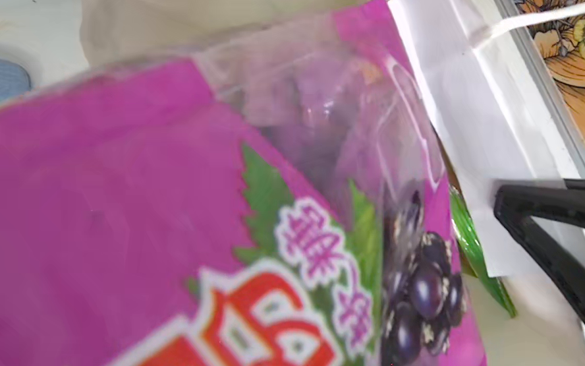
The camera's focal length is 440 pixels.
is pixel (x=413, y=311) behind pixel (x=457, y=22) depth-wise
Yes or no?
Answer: no
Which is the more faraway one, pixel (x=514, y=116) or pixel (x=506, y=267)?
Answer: pixel (x=506, y=267)
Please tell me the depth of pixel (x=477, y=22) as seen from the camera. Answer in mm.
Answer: 165 mm
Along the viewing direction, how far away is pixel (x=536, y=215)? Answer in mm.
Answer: 167 mm
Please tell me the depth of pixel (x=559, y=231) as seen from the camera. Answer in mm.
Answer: 169 mm
